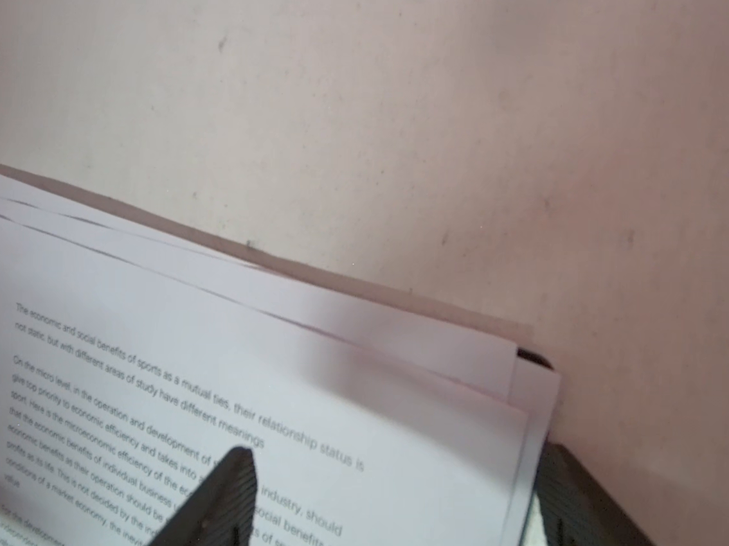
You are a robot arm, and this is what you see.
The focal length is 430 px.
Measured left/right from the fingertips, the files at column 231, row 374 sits 1.8 in left.
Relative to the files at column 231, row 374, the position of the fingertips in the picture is lower.
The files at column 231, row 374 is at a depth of 5.1 in.
